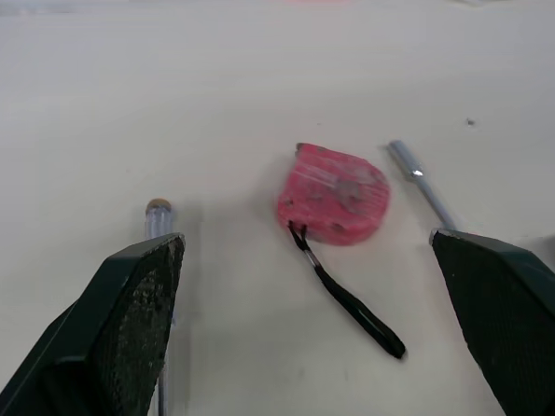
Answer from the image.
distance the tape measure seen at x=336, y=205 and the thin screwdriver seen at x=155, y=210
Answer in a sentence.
distance from the tape measure seen at x=336, y=205 to the thin screwdriver seen at x=155, y=210 is roughly 9.2 centimeters
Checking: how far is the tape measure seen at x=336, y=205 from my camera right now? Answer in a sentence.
The tape measure seen at x=336, y=205 is at a depth of 18.5 centimeters.
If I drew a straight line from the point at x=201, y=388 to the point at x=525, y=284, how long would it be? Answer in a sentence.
The point at x=201, y=388 and the point at x=525, y=284 sit about 11.3 centimeters from each other.
